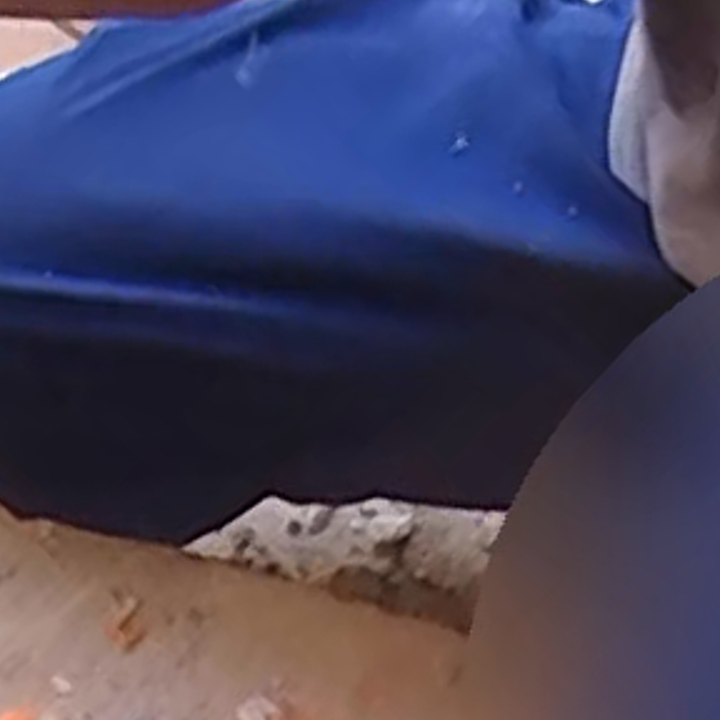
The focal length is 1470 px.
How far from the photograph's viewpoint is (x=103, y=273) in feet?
1.748

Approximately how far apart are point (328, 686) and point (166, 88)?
25.3 centimetres

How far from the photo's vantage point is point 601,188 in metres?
0.505

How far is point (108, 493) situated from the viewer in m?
0.589

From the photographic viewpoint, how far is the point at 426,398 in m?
0.588

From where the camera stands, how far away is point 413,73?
54.8 centimetres

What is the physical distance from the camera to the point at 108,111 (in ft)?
1.841

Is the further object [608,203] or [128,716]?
[128,716]

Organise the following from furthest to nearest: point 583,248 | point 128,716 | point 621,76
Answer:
point 128,716 > point 621,76 > point 583,248

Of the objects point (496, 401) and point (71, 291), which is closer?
point (71, 291)

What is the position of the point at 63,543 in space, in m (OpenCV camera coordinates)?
(-0.130, 0.080, 0.638)

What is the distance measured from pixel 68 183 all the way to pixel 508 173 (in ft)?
0.536

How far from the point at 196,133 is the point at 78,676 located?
0.764 feet

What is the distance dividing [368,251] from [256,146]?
64 millimetres

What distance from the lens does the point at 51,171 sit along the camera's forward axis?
1.819ft

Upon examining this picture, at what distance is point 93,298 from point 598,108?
196 millimetres

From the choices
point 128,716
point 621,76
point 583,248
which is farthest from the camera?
point 128,716

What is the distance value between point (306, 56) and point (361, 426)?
0.471 feet

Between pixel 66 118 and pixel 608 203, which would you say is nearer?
pixel 608 203

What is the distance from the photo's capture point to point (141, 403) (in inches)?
22.75

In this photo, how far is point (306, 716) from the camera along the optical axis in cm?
60.9

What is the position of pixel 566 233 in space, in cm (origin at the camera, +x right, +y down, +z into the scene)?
(6.8, -4.1, 49.9)

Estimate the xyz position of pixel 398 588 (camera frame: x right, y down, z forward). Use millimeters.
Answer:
(21, 123, 787)
